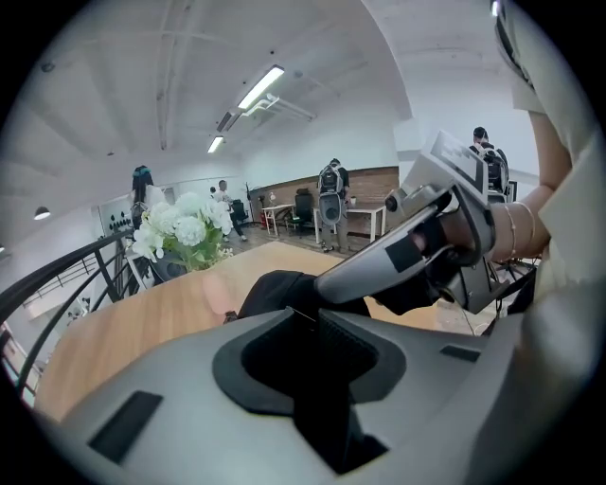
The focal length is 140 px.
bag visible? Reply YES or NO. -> YES
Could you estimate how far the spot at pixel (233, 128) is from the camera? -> about 10.4 feet
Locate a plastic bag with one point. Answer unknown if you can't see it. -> unknown
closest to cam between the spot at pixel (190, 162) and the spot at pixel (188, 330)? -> the spot at pixel (188, 330)
